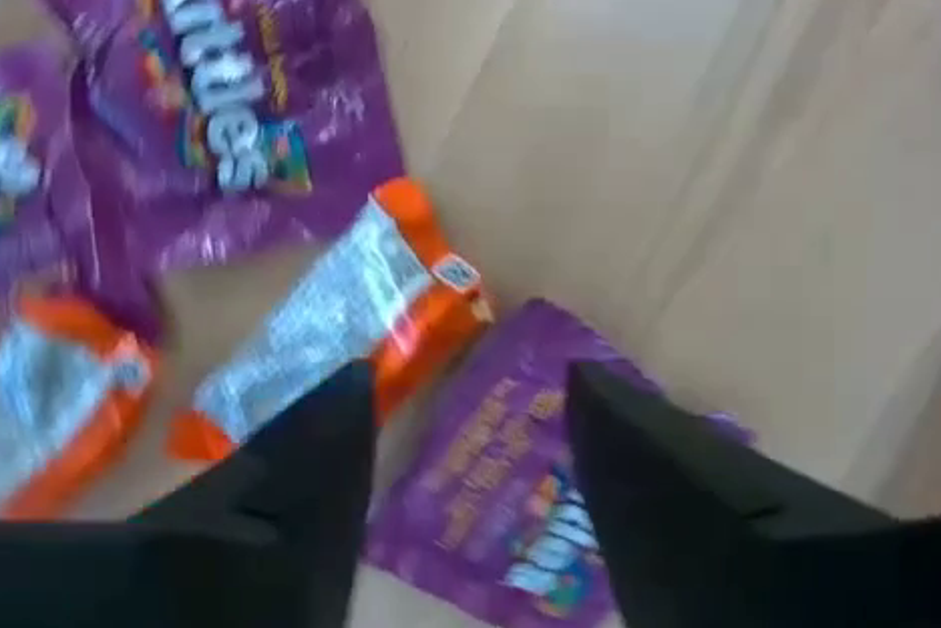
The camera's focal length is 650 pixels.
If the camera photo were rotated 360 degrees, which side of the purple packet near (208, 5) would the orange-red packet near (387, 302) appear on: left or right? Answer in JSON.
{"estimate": "right"}
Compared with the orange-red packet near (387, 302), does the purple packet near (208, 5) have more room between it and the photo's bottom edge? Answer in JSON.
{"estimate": "yes"}
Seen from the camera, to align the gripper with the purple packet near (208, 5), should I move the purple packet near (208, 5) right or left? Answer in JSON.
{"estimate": "right"}
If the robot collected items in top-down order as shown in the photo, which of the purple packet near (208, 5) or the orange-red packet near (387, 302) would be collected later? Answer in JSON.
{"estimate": "the orange-red packet"}
